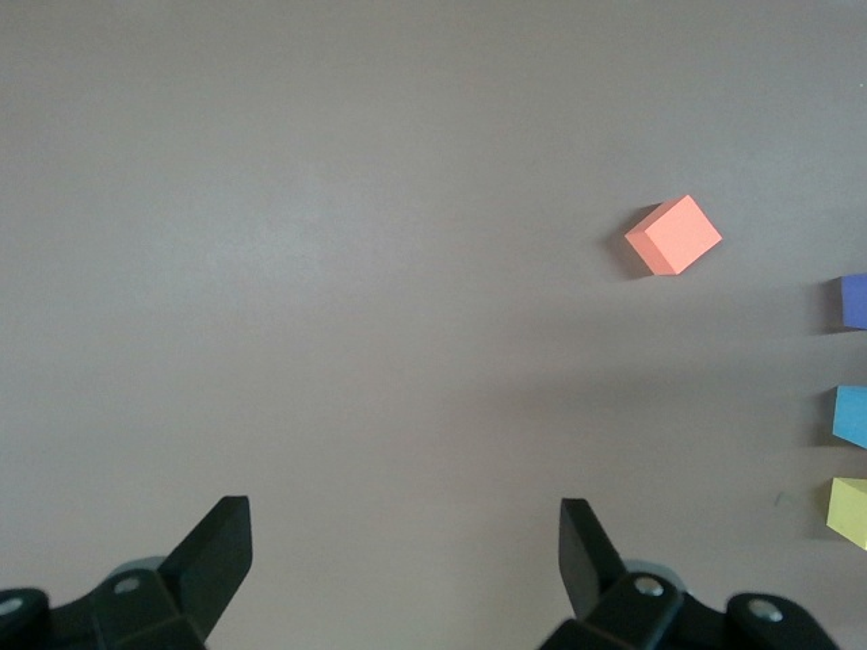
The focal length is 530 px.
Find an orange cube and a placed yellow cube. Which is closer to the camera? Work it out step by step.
Orange cube: at (675, 233), depth: about 55.4 cm
Placed yellow cube: at (847, 508), depth: about 61.7 cm
Depths: 55.4 < 61.7
Closer to the camera: orange cube
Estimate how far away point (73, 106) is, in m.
0.612
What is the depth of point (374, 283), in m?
0.628
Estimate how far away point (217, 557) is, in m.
0.129
